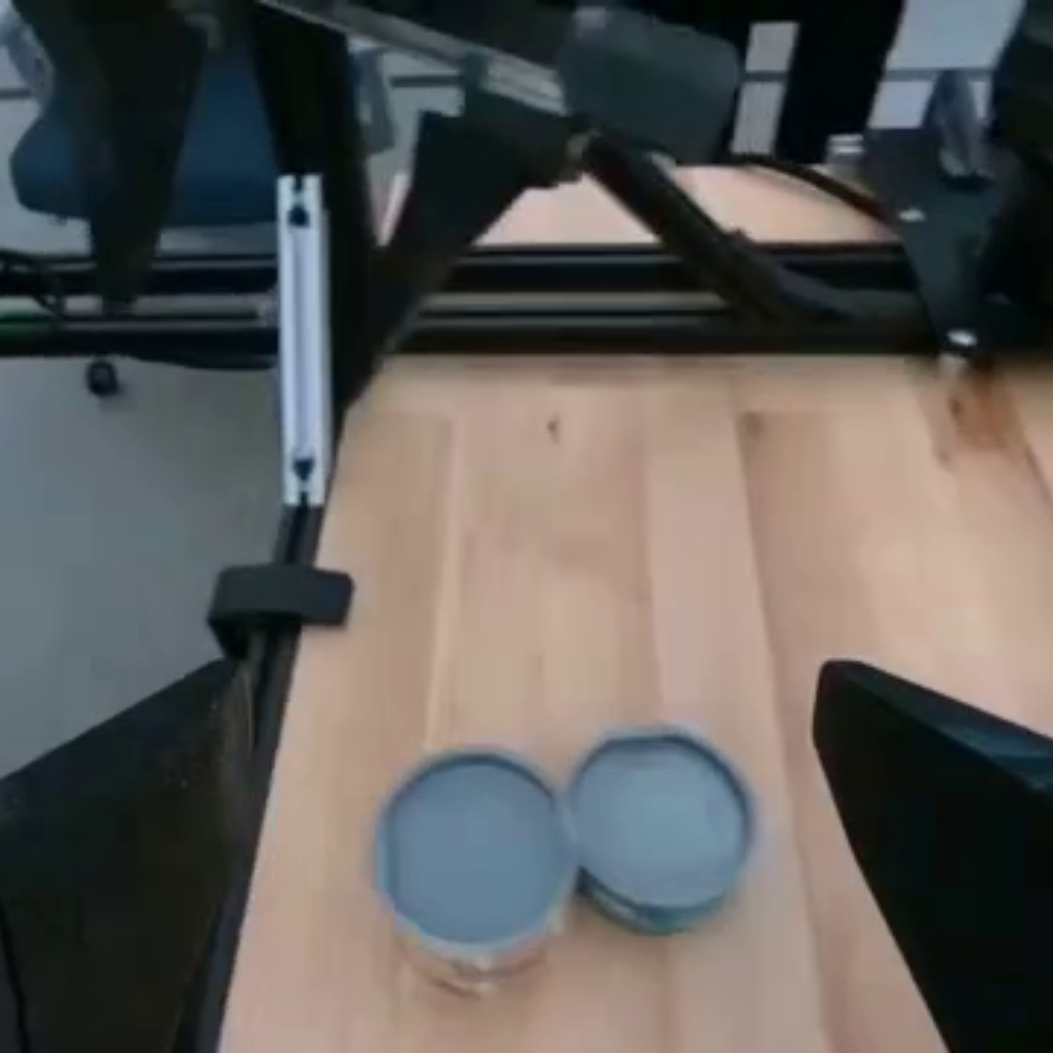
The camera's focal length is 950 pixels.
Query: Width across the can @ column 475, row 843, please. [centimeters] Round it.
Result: 6 cm
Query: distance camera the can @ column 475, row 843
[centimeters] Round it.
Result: 30 cm
